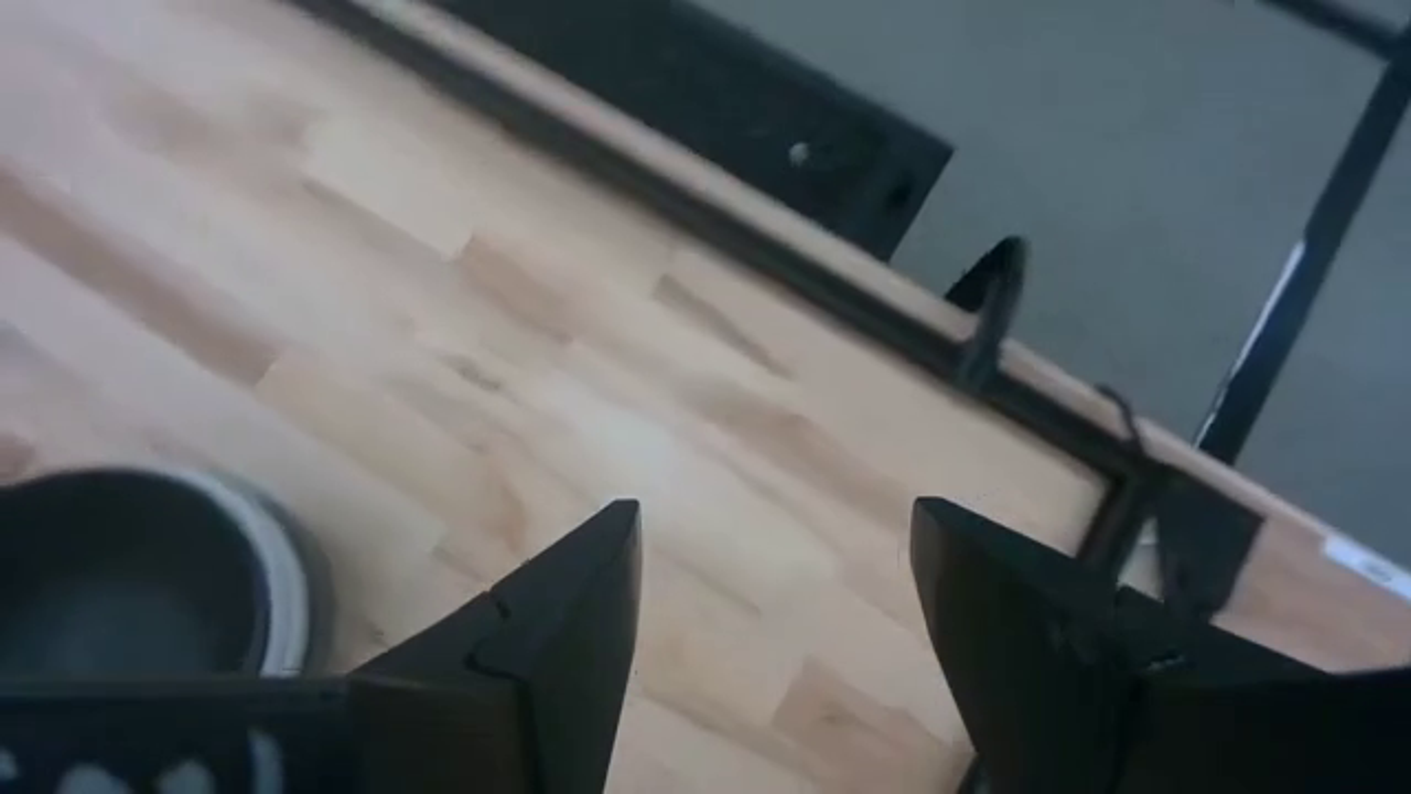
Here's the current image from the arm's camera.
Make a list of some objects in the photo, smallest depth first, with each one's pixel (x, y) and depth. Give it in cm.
1. black round bowl: [109, 574]; 32.9 cm
2. black metal bracket: [1204, 539]; 39.9 cm
3. black metal bracket: [991, 290]; 42.2 cm
4. black metal frame: [1224, 431]; 129.4 cm

